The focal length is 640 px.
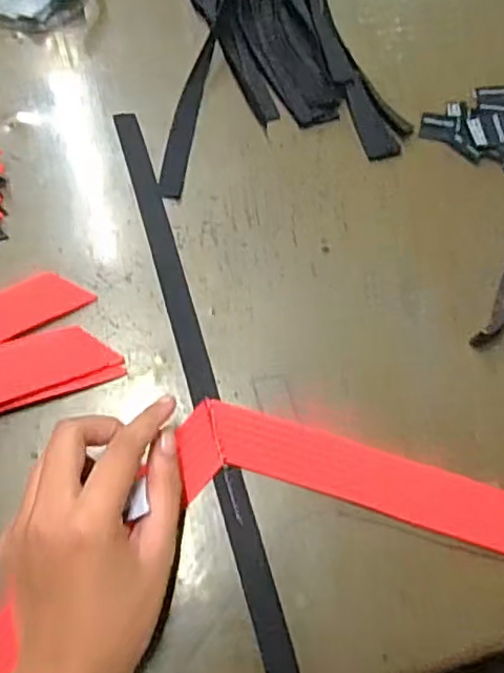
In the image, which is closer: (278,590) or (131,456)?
(131,456)

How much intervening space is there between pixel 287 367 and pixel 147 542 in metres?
0.137

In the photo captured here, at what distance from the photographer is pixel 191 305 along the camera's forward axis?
397mm

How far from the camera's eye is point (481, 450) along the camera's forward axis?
0.383 m

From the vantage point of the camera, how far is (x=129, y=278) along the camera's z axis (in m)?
0.401

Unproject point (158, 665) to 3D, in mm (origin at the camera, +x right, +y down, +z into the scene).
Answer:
(-48, 164, 330)

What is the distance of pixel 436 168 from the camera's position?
0.448 meters

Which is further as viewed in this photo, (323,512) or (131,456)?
(323,512)

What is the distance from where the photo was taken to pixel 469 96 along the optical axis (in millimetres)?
468

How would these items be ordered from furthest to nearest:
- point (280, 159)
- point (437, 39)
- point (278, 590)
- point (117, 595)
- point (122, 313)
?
point (437, 39) → point (280, 159) → point (122, 313) → point (278, 590) → point (117, 595)

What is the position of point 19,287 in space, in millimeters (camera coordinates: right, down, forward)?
(-146, -31, 392)

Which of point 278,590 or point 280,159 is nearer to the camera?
point 278,590

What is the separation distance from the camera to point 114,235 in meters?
0.411

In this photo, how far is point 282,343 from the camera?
0.396 meters

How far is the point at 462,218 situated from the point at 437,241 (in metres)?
0.028

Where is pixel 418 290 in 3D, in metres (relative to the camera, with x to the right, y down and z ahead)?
(0.106, -0.030, 0.417)

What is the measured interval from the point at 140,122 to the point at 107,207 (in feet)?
0.235

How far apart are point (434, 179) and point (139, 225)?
8.06 inches

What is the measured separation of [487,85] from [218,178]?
218 mm

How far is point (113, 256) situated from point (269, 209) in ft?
0.355

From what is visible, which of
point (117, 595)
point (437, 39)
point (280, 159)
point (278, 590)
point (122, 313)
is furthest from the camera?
point (437, 39)

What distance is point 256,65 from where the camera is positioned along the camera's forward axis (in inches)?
17.95

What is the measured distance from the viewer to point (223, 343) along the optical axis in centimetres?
39.1
